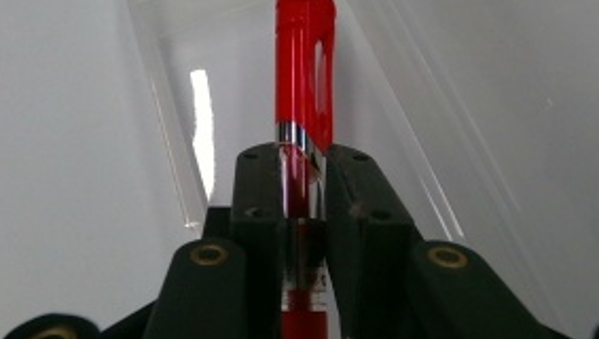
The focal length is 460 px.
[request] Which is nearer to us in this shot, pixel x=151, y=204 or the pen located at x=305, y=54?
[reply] pen located at x=305, y=54
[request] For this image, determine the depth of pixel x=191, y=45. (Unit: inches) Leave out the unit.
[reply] 6.1
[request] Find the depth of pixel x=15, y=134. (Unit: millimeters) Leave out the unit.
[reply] 148
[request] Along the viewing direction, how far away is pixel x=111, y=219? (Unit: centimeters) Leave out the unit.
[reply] 13.7
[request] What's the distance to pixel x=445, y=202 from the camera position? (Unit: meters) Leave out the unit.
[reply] 0.133
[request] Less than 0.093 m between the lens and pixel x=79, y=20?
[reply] no
